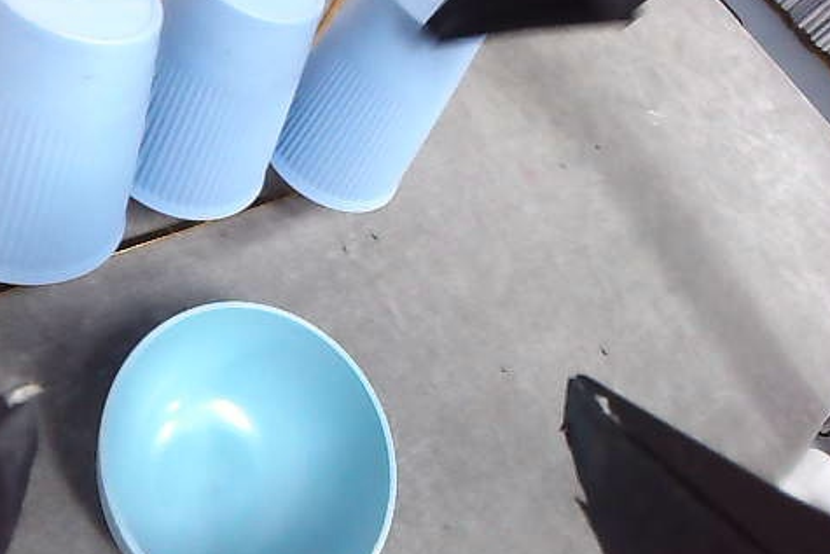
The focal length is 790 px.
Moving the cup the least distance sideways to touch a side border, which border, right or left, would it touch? left
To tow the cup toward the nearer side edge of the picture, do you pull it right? no
